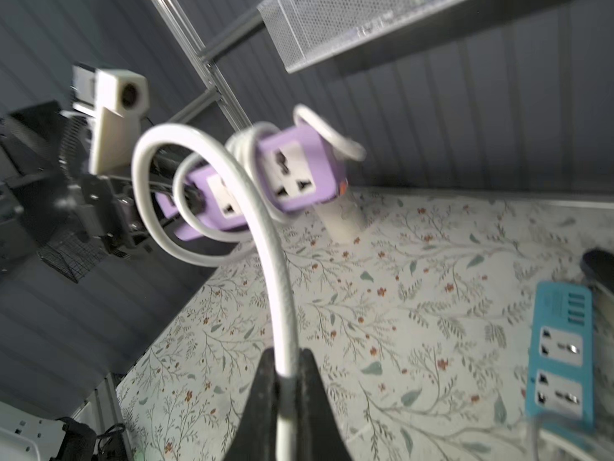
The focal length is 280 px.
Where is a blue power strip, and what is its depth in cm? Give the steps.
Location: (560, 352)
Edge pixels: (559, 413), (565, 283)
Apparent span = sqrt((565 - 559)**2 + (413 - 283)**2) = 130 px
Actual span ~ 13.9 cm
Distance = focal length * actual span / apparent span = 280 * 13.9 / 130 = 29.9 cm
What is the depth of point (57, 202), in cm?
29.0
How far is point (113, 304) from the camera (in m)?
0.735
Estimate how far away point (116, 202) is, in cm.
23.1
